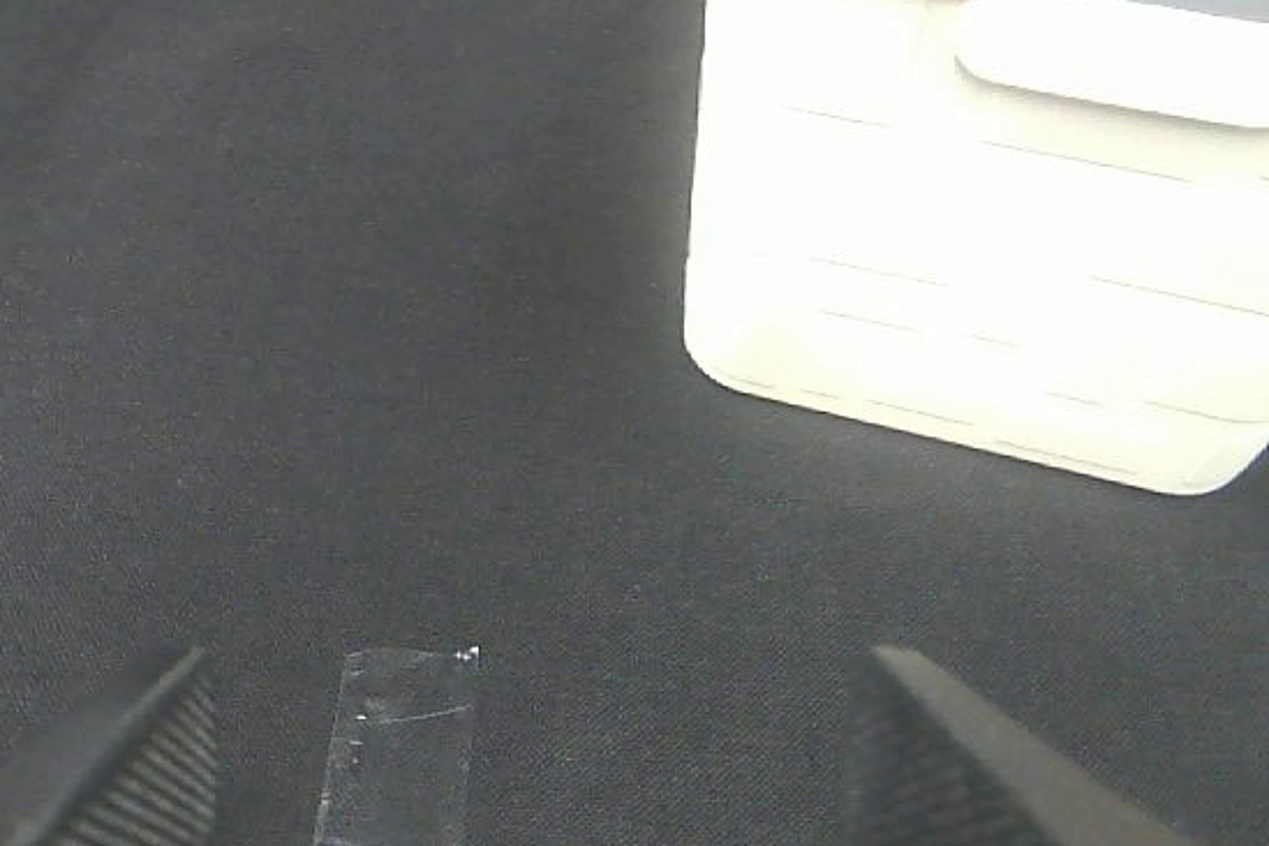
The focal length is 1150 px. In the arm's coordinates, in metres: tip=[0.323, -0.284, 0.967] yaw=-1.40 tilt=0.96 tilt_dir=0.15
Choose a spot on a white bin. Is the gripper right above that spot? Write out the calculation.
White bin: at (969, 220)
Spot straight below the gripper: below the image
Offset right in the image ≈ 0.140 m
Offset up in the image ≈ 0.205 m
Image right, in the arm's axes = (cos(yaw), sin(yaw)) = (cos(-1.40), sin(-1.40)) = (0.170, -0.985)
Image up, in the arm's axes = (-sin(yaw), cos(yaw)) = (0.985, 0.170)
Move = offset right · image right + offset up · image up = 0.140 · (0.170, -0.985) + 0.205 · (0.985, 0.170) = (0.226, -0.103) m
New position = tip + move = (0.323, -0.284) + (0.226, -0.103) = (0.549, -0.387) m
Length of the move = √(0.226² + (-0.103)²) = 0.248 m
Lined up (within 0.02 m)? 0.248 ≥ 0.02, so no
